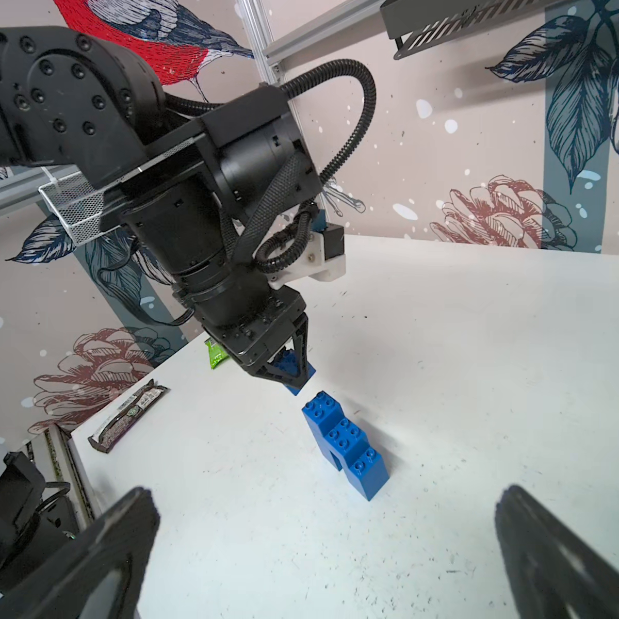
**how far is the square blue lego brick at column 368, row 475 away from the gripper tips
Report lengths in centimeters.**
That's about 27.1 centimeters.

